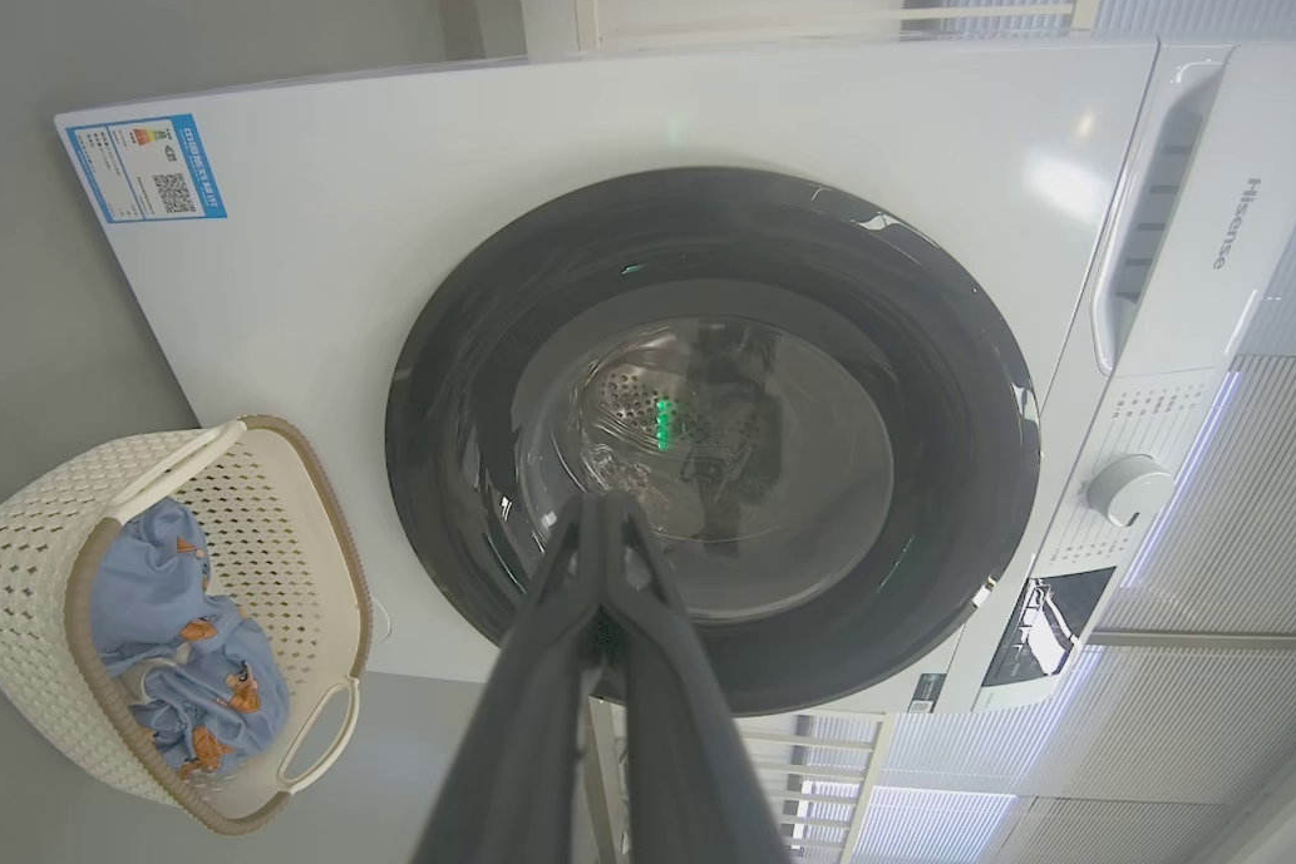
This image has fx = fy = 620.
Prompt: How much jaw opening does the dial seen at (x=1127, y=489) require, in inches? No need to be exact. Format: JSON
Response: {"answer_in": 2}

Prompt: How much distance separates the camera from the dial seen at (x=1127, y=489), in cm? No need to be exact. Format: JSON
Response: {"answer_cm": 43}

